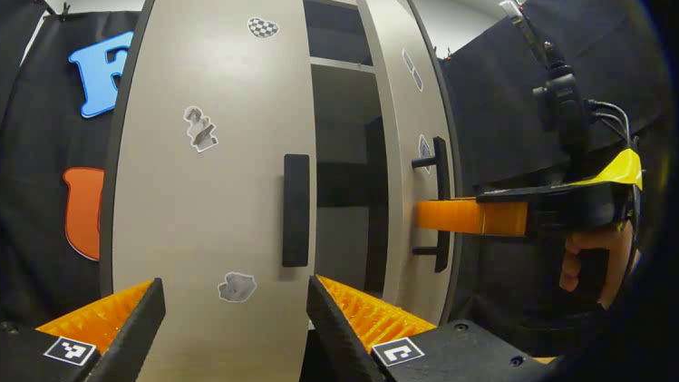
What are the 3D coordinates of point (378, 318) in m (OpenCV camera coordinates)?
(0.020, 0.061, 0.112)

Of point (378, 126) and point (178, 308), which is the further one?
point (378, 126)

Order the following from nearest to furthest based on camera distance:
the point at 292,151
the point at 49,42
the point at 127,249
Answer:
1. the point at 127,249
2. the point at 292,151
3. the point at 49,42

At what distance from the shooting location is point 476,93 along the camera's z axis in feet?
3.570

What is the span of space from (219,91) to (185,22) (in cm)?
13.5

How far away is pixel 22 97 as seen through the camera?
0.368 metres

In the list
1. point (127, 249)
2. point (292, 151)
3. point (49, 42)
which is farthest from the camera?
point (49, 42)

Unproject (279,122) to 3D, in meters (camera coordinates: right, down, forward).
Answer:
(-0.069, -0.091, 0.328)

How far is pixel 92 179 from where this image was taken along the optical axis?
52.4 centimetres

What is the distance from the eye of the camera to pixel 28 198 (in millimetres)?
397

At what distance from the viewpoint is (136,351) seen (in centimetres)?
7.8

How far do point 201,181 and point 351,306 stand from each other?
0.764 feet

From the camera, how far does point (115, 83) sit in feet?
1.871

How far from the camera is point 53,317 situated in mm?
414

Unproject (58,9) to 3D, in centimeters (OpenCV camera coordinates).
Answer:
(-86.2, -67.7, 41.5)

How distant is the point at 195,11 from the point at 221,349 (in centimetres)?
51.0

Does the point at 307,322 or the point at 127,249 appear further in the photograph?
the point at 307,322

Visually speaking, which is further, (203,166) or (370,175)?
(370,175)

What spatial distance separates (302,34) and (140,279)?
16.38 inches

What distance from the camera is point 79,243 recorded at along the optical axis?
0.489m

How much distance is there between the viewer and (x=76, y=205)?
1.618 feet

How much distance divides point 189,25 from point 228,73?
0.341ft

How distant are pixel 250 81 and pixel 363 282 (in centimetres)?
57.9
